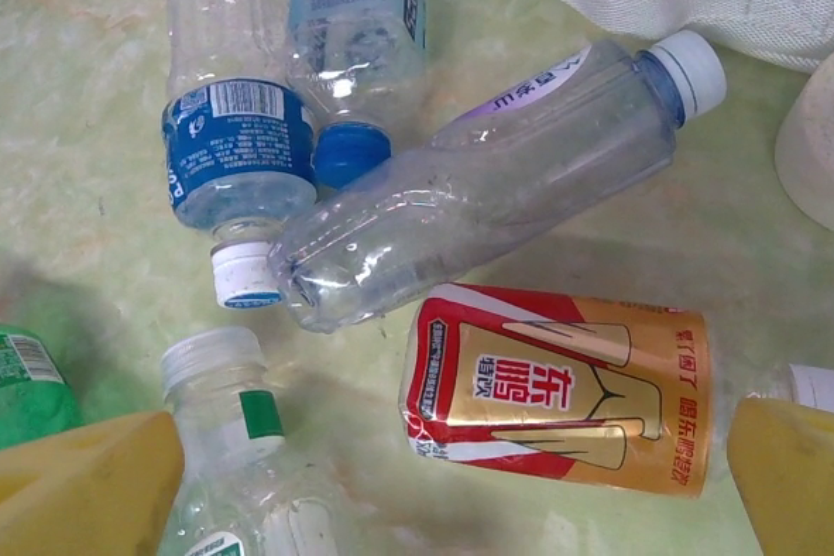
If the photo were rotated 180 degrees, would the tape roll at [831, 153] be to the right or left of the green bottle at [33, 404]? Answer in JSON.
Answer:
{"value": "left"}
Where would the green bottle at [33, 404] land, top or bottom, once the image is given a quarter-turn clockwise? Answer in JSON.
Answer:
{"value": "top"}
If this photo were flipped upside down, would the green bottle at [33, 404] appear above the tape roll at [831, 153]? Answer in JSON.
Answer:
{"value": "yes"}
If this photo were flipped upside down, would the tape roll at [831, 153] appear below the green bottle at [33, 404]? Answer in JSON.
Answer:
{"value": "yes"}
